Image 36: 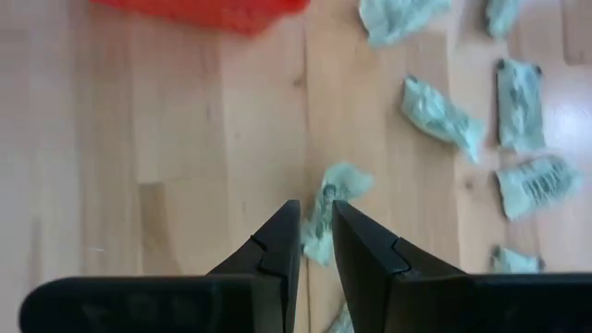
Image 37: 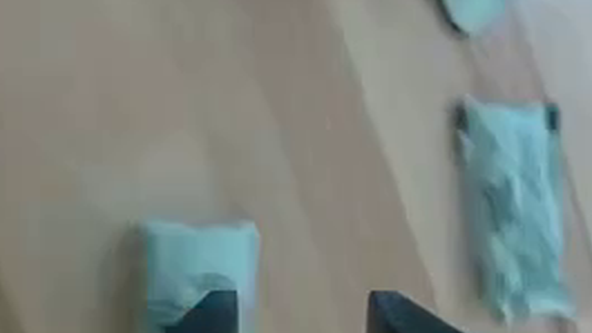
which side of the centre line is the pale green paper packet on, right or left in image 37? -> right
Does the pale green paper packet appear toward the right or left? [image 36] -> right
